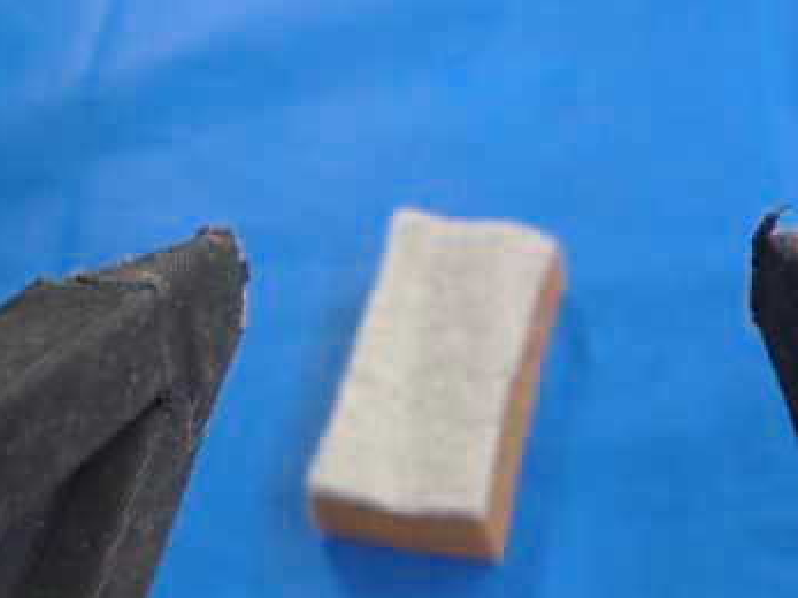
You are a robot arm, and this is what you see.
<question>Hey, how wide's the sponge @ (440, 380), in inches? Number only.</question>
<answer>2.4</answer>
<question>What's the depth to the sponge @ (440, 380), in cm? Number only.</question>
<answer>44.9</answer>
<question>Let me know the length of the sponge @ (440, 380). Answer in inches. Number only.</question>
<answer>4.3</answer>
